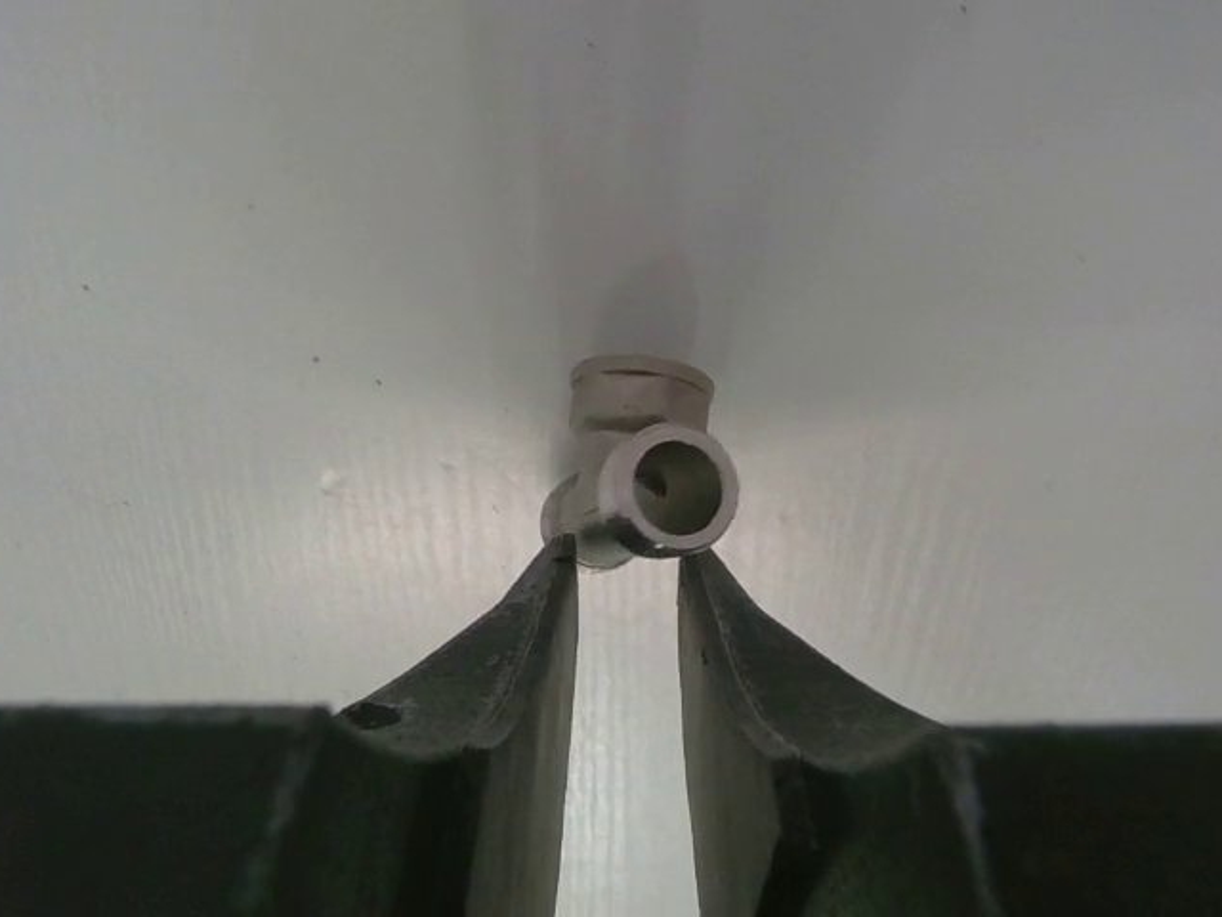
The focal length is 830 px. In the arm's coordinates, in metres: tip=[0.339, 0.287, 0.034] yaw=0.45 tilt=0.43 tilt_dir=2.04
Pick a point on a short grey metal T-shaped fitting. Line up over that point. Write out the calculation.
Short grey metal T-shaped fitting: pixel (642, 480)
Where the gripper would land: (628, 552)
Error right in the picture ≈ 0.002 m
Error up in the picture ≈ 0.019 m
Picture right, in the arm's axes = (cos(yaw), sin(yaw)) = (cos(0.45), sin(0.45)) = (0.900, 0.435)
Picture up, in the arm's axes = (-sin(yaw), cos(yaw)) = (-0.435, 0.900)
Move = error right · picture right + error up · picture up = 0.002 · (0.900, 0.435) + 0.019 · (-0.435, 0.900) = (-0.006, 0.018) m
Goal = tip + move = (0.339, 0.287) + (-0.006, 0.018) = (0.333, 0.305) m
Length of the move = √((-0.006)² + 0.018²) = 0.019 m
Lined up to begin with (within 0.02 m)? 0.019 < 0.02, so yes
